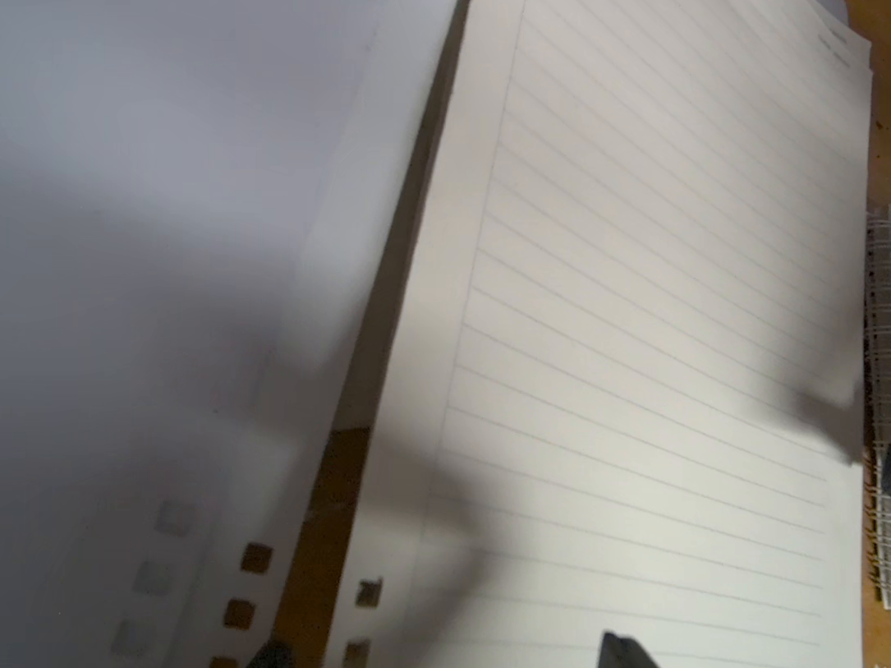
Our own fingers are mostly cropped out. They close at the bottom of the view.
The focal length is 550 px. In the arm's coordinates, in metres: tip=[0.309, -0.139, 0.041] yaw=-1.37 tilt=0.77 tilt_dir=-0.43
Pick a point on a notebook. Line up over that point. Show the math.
Notebook: at (608, 481)
Going straight down, the gripper lands at: (385, 624)
Error right in the image ≈ 0.057 m
Error up in the image ≈ 0.025 m
Image right, in the arm's axes = (cos(yaw), sin(yaw)) = (cos(-1.37), sin(-1.37)) = (0.199, -0.980)
Image up, in the arm's axes = (-sin(yaw), cos(yaw)) = (0.980, 0.199)
Move = error right × image right + error up × image up = 0.057 × (0.199, -0.980) + 0.025 × (0.980, 0.199) = (0.036, -0.051) m
Target = tip + move = (0.309, -0.139) + (0.036, -0.051) = (0.345, -0.190) m
Distance to move = √(0.036² + (-0.051)²) = 0.062 m
Lined up before the move (within 0.02 m)? 0.062 ≥ 0.02, so no
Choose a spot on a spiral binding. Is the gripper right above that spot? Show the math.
Spiral binding: at (882, 317)
Going straight down, the gripper lands at: (385, 624)
Error right in the image ≈ 0.216 m
Error up in the image ≈ 0.078 m
Image right, in the arm's axes = (cos(yaw), sin(yaw)) = (cos(-1.37), sin(-1.37)) = (0.199, -0.980)
Image up, in the arm's axes = (-sin(yaw), cos(yaw)) = (0.980, 0.199)
Move = error right × image right + error up × image up = 0.216 × (0.199, -0.980) + 0.078 × (0.980, 0.199) = (0.119, -0.196) m
Target = tip + move = (0.309, -0.139) + (0.119, -0.196) = (0.428, -0.335) m
Distance to move = √(0.119² + (-0.196)²) = 0.229 m
Lined up (within 0.02 m)? 0.229 ≥ 0.02, so no
